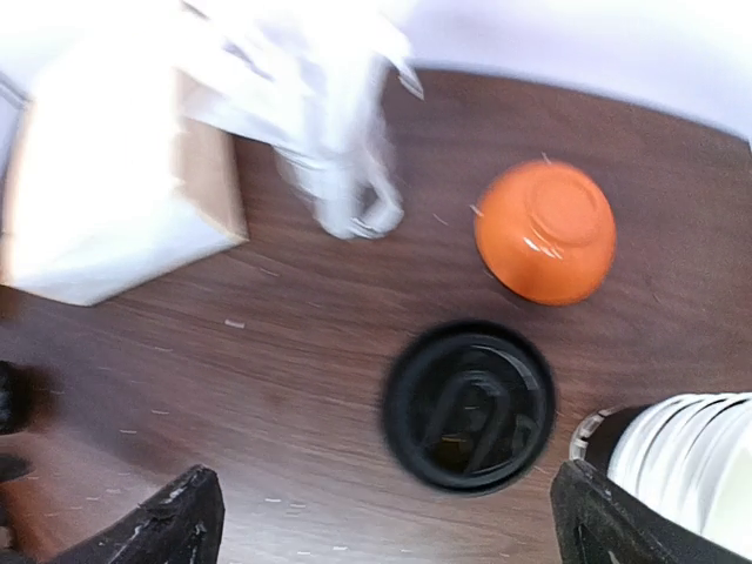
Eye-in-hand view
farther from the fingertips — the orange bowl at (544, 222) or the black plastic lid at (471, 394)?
orange bowl

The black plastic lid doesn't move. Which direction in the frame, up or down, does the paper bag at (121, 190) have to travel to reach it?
down

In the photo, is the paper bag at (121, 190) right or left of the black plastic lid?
left

